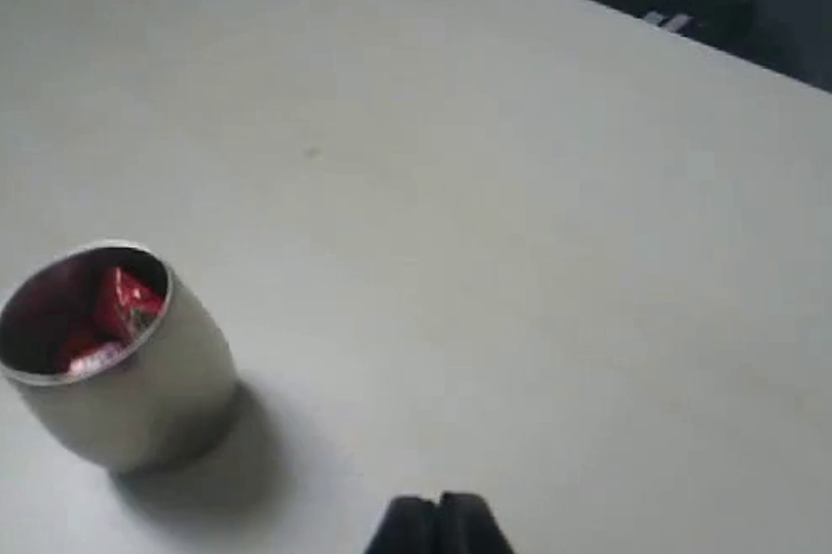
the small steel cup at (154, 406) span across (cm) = 7.1
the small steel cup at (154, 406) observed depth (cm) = 30.1
